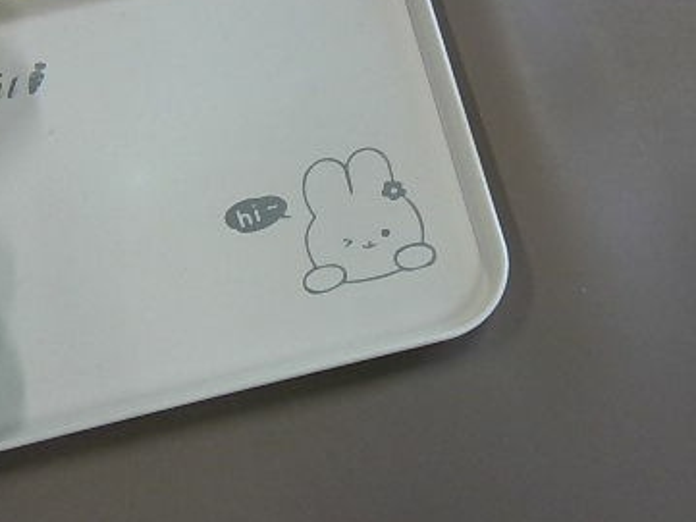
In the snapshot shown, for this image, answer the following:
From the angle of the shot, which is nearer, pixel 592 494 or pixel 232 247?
pixel 592 494

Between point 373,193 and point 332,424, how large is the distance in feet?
0.346

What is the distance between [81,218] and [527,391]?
21.4 centimetres

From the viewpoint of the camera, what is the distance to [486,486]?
371 millimetres

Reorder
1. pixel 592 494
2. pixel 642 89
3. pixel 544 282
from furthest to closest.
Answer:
pixel 642 89, pixel 544 282, pixel 592 494

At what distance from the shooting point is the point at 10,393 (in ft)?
1.285

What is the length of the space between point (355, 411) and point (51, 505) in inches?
5.08

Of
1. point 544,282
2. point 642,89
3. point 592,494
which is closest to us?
point 592,494

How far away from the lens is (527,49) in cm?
43.1

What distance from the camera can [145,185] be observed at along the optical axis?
419 millimetres

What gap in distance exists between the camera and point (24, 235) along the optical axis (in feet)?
1.359

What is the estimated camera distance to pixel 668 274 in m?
0.392

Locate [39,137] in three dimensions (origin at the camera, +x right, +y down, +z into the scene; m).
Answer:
(-0.146, -0.059, 0.430)

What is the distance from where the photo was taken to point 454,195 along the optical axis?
16.13 inches

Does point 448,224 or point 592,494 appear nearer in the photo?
point 592,494

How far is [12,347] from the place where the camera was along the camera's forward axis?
1.307 feet

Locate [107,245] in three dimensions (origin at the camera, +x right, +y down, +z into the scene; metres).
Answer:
(-0.108, -0.007, 0.411)

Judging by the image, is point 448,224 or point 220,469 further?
point 448,224

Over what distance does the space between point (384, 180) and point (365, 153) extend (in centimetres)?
1.6

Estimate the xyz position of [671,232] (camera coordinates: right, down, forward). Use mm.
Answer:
(146, -13, 398)

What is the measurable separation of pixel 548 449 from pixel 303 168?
0.165m

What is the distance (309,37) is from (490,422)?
0.204 m

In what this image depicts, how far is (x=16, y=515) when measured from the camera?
379mm
